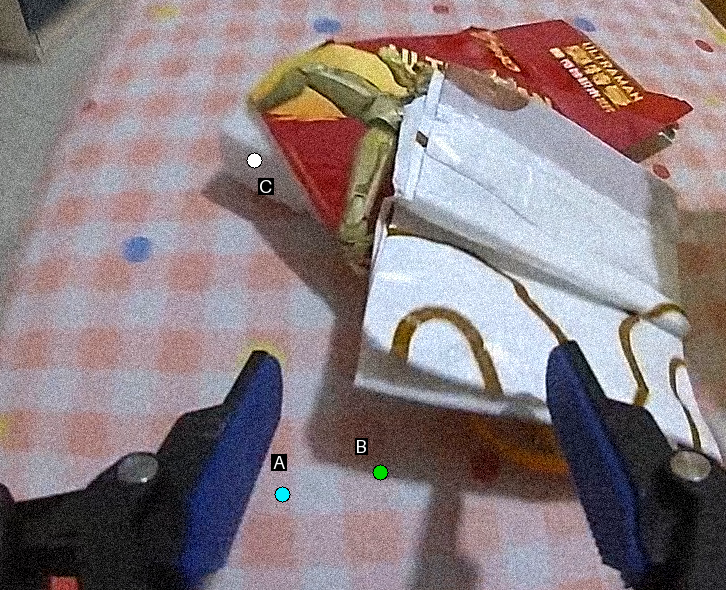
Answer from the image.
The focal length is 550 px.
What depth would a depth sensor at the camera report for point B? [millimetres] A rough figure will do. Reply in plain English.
Close to 158 mm.
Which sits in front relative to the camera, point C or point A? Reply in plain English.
Point A is closer to the camera.
